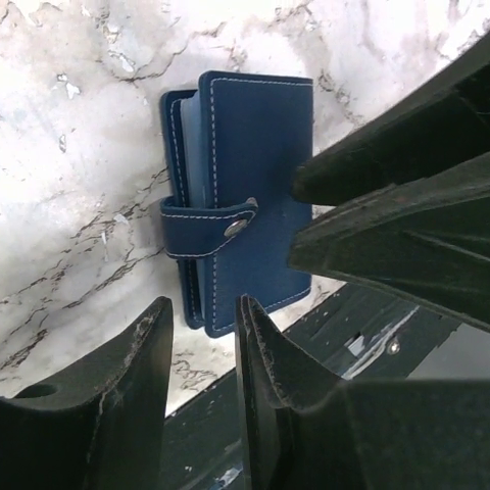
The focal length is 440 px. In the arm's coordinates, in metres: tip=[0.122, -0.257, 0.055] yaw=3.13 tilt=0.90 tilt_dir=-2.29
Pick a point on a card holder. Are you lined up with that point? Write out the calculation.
Card holder: at (234, 219)
Where the gripper would land if lowered straight down: (140, 276)
Offset right in the picture: about 0.023 m
Offset up in the picture: about 0.025 m
Picture right, in the arm's axes = (cos(yaw), sin(yaw)) = (cos(3.13), sin(3.13)) = (-1.000, 0.012)
Picture up, in the arm's axes = (-sin(yaw), cos(yaw)) = (-0.012, -1.000)
Move = offset right * picture right + offset up * picture up = 0.023 * (-1.000, 0.012) + 0.025 * (-0.012, -1.000) = (-0.023, -0.025) m
Target = tip + move = (0.122, -0.257) + (-0.023, -0.025) = (0.099, -0.282) m
Distance to move = sqrt((-0.023)^2 + (-0.025)^2) = 0.034 m
Lined up (within 0.02 m)? 0.034 >= 0.02, so no
